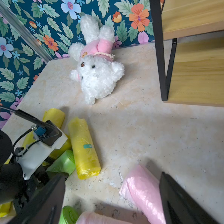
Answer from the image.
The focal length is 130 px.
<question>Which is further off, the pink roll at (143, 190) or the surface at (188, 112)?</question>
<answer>surface at (188, 112)</answer>
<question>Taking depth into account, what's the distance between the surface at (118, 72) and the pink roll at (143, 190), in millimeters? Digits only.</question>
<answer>259</answer>
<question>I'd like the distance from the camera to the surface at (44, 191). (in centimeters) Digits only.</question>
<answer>7.4</answer>
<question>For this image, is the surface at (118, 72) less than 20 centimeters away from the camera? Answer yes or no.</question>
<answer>No.</answer>
